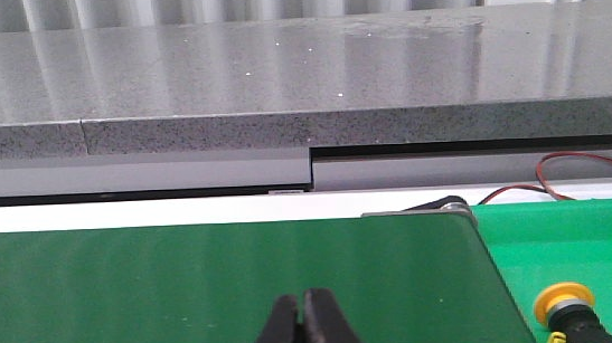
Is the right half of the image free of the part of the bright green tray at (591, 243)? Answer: no
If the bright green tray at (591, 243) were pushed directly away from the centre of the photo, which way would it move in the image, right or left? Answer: right
